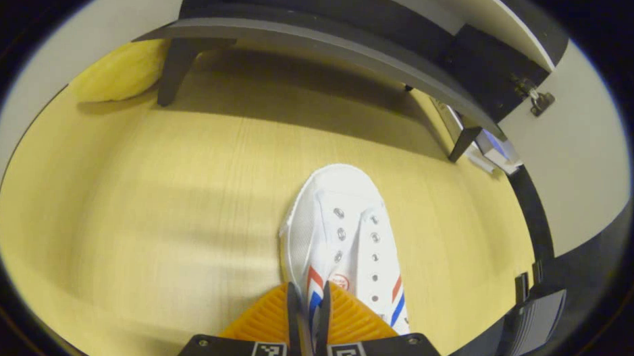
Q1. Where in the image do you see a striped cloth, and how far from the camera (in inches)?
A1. I don't see any striped cloth in this image.

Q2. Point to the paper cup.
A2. I don't see any paper cup in this image.

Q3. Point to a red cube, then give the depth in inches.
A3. I don't see any red cube in this image.

